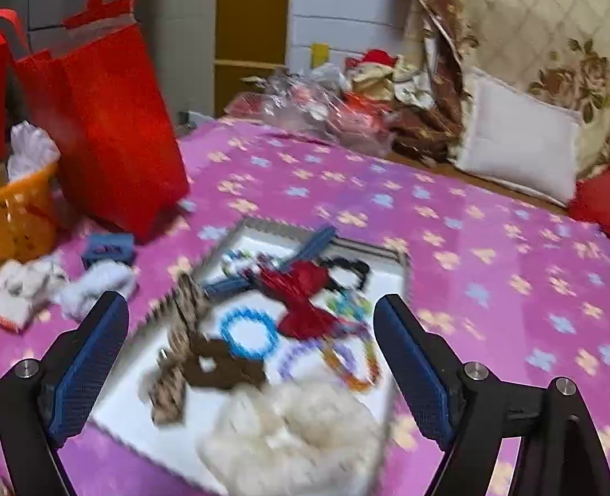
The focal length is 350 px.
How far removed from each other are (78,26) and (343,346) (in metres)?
0.55

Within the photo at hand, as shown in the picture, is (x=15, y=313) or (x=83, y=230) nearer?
(x=15, y=313)

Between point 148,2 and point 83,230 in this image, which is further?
point 148,2

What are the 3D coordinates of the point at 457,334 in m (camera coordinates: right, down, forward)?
(0.178, 0.102, 0.375)

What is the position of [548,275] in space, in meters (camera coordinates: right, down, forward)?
(0.409, 0.058, 0.487)

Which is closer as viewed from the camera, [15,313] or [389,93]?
[15,313]

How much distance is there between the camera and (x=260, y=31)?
1.20 metres

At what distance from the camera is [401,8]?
1.00 metres

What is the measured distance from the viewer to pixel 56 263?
1.239ft

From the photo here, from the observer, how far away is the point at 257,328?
351 millimetres

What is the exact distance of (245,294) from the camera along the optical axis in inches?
15.43

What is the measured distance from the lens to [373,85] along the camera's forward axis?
1.04 meters

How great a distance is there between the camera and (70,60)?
0.820 feet

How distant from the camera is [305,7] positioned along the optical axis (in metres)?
1.12

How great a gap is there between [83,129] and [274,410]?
1.056ft

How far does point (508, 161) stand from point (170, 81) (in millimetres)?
1508

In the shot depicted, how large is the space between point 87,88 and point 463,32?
1.07m
